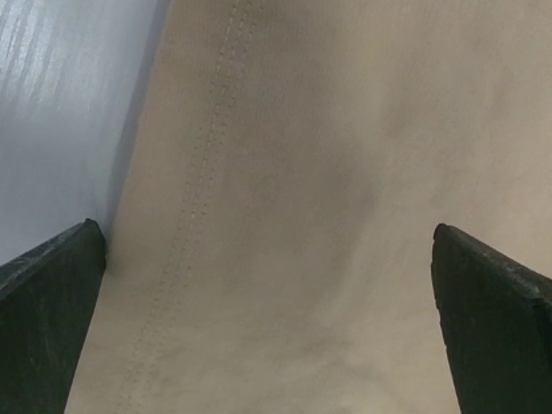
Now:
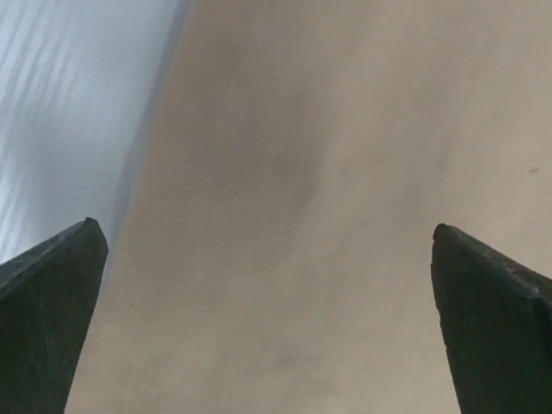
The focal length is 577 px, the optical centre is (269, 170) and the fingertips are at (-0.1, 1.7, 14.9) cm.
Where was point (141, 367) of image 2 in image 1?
[152, 364]
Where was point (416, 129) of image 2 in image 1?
[468, 71]
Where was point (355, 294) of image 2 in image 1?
[397, 267]
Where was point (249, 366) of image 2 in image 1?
[277, 355]
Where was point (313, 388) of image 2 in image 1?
[349, 374]
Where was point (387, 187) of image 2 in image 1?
[433, 140]
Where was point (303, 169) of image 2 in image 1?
[336, 122]
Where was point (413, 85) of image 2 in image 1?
[464, 17]
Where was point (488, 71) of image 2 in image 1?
out of view
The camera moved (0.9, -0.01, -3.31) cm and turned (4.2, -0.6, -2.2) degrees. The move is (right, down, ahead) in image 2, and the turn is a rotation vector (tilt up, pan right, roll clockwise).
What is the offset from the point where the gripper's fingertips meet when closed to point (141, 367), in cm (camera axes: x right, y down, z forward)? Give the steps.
Match in image 1: (152, 364)
Lens distortion: small
With the camera's turn undone = (152, 364) rotated by (-4.2, 0.6, 2.2) degrees = (147, 407)
Shift in y = 407 - 367 = 40 px
Pixels from centre = 407 - 170 = 237 px
Depth = (focal length * move down - pixels from centre * move ahead) / shift = (577 * (-0.01) - 237 * (-3.31)) / 40 = (-5.77 - (-784.47)) / 40 = 778.7 / 40 = 19.5 cm
Right of the camera = (x - centre x) * depth / focal length = (141 - 269) * 19.5 / 577 = -4.3 cm
Down from the camera = (y - centre y) * depth / focal length = (367 - 170) * 19.5 / 577 = 6.7 cm
Offset = (right, down, depth) - fingertips = (-4.3, 6.7, 19.5) - (-0.1, 1.7, 14.9) = (-4.2, 5.0, 4.6) cm
Between the fingers? no
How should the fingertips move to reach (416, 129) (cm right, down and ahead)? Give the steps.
Match in image 1: (468, 71)
Lens distortion: small
With the camera's turn undone = (468, 71) rotated by (-4.2, 0.6, 2.2) degrees = (476, 122)
Shift in x = 476 - 416 = 60 px
Pixels from centre = 476 - 269 = 207 px
Depth = (focal length * move right - pixels from centre * move ahead) / shift = (577 * 0.9 - 207 * (-3.31)) / 60 = (519.3 - (-685.17)) / 60 = 1204.47 / 60 = 20.1 cm
Right of the camera = (x - centre x) * depth / focal length = (416 - 269) * 20.1 / 577 = 5.1 cm
Down from the camera = (y - centre y) * depth / focal length = (129 - 170) * 20.1 / 577 = -1.4 cm
Offset = (right, down, depth) - fingertips = (5.1, -1.4, 20.1) - (-0.1, 1.7, 14.9) = (5.2, -3.1, 5.2) cm
Between the fingers? no
